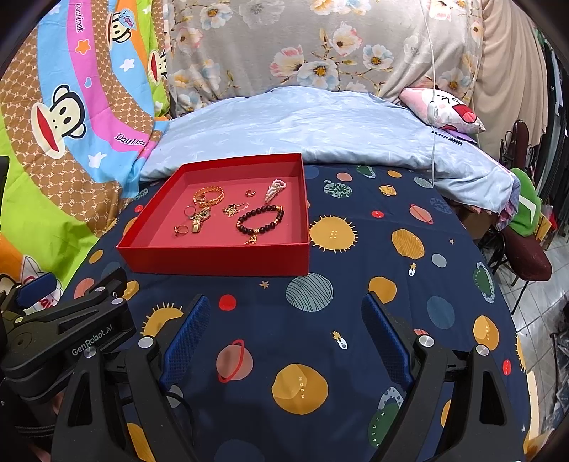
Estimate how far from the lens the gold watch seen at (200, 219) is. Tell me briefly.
I'd say 12.3 in.
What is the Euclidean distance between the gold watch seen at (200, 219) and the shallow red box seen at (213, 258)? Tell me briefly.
~4.5 in
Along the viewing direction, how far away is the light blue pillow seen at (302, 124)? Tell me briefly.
Its depth is about 23.2 in.
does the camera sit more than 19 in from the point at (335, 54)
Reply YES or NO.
YES
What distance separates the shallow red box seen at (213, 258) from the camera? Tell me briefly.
The depth is 8.8 in.
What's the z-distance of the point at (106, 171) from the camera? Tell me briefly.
Approximately 14.9 in.
